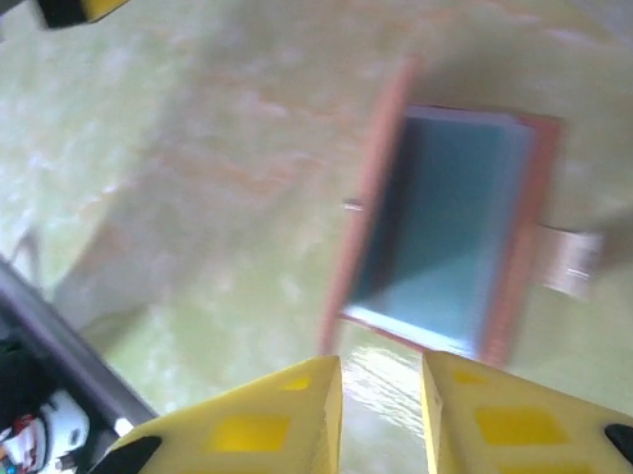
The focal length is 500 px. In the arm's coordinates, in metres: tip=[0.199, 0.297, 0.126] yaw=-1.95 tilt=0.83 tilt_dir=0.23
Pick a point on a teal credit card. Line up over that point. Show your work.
Teal credit card: at (451, 226)
Going straight down, the gripper lands at: (540, 329)
Gap right in the picture ≈ -0.031 m
Gap up in the picture ≈ 0.042 m
Picture right, in the arm's axes = (cos(yaw), sin(yaw)) = (cos(-1.95), sin(-1.95)) = (-0.370, -0.929)
Picture up, in the arm's axes = (-sin(yaw), cos(yaw)) = (0.929, -0.370)
Move = gap right * picture right + gap up * picture up = -0.031 * (-0.370, -0.929) + 0.042 * (0.929, -0.370) = (0.050, 0.013) m
New position = tip + move = (0.199, 0.297) + (0.050, 0.013) = (0.249, 0.310) m
Length of the move = sqrt(0.050^2 + 0.013^2) = 0.052 m
Lined up already (within 0.02 m)? 0.052 >= 0.02, so no
